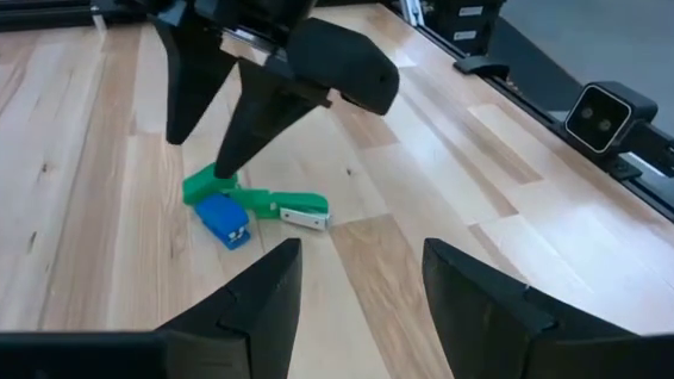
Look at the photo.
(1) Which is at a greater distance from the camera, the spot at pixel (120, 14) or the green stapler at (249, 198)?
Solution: The spot at pixel (120, 14), I'd say.
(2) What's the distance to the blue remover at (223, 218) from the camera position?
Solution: The blue remover at (223, 218) sits about 228 millimetres away.
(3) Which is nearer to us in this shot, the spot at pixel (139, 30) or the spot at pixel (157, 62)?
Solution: The spot at pixel (157, 62), it seems.
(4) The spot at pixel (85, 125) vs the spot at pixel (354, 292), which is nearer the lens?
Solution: The spot at pixel (354, 292) sits closer.
